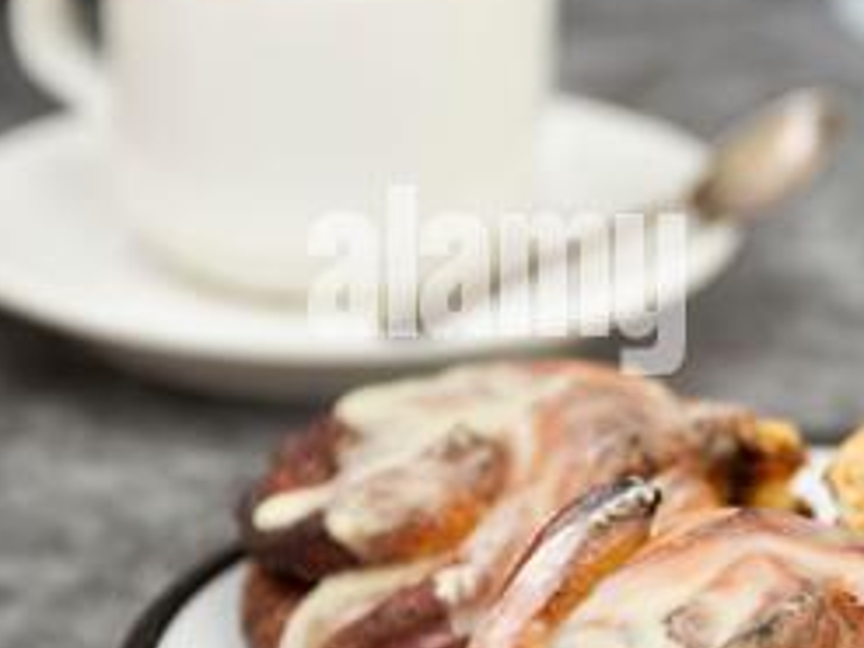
How far is the metal spoon at (722, 183) from where the picture was taken? (Unit: meters) Roughly is fine. Return JSON.
Answer:
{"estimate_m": 1.05}
